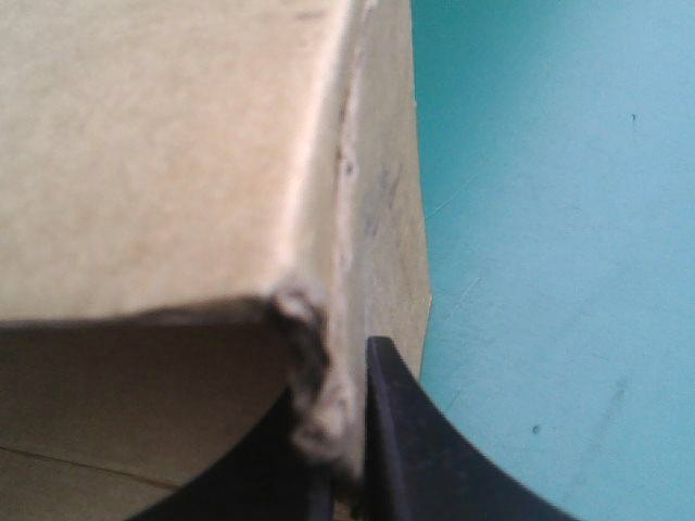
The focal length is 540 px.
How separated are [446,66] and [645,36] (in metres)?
0.111

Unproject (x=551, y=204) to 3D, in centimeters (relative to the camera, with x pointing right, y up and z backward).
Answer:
(10.2, 1.5, -26.8)

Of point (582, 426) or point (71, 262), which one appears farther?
point (582, 426)

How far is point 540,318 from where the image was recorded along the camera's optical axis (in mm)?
242

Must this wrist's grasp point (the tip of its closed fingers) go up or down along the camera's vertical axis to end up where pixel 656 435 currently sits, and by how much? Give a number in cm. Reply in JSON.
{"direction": "down", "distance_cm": 4.7}

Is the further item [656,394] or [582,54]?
[582,54]

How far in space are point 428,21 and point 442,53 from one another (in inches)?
1.18

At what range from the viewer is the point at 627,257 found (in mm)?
249

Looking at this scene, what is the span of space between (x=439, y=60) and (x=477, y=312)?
0.160m

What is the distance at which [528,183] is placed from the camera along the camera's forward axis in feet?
0.903

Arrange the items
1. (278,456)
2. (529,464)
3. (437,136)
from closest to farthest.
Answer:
1. (278,456)
2. (529,464)
3. (437,136)

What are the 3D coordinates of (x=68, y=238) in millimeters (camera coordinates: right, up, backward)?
(-40, 0, -78)

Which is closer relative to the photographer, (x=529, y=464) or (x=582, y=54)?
(x=529, y=464)

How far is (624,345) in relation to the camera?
23.1 cm

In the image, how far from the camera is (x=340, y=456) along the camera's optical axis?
7.8cm

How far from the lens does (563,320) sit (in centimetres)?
23.9

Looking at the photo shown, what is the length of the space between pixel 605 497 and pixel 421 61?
0.799ft

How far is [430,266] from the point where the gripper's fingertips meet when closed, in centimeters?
14.6

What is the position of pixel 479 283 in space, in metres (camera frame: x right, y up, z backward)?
(0.063, -0.023, -0.254)

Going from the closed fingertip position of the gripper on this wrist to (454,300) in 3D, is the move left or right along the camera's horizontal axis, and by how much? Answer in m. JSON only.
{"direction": "right", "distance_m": 0.049}

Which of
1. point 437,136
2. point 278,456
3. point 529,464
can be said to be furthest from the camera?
point 437,136

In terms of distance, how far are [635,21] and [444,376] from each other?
0.236 meters

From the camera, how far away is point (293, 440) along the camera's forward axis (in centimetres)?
7.8

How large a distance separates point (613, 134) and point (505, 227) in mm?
79

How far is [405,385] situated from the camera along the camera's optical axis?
96 millimetres

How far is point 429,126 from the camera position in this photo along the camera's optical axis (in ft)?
0.991

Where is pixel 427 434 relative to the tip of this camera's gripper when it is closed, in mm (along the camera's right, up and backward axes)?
(11, 2, 42)
